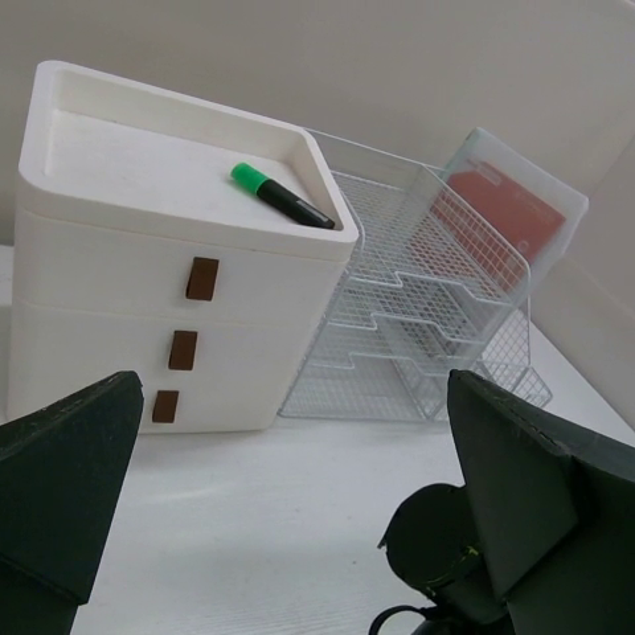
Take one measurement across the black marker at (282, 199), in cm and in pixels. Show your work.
True span ~ 10.4 cm
Endpoints: (233, 168), (327, 228)
Span in the image = sqrt((327 - 233)**2 + (228 - 168)**2) = 112 px
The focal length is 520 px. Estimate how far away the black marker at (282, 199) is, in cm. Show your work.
Depth = focal length * true span / span in the image = 520 * 10.4 / 112 = 48.3 cm
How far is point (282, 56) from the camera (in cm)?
65.7
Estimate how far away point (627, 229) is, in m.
0.925
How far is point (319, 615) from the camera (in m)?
0.446
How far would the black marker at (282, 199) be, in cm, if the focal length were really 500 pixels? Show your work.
Depth = focal length * true span / span in the image = 500 * 10.4 / 112 = 46.4 cm
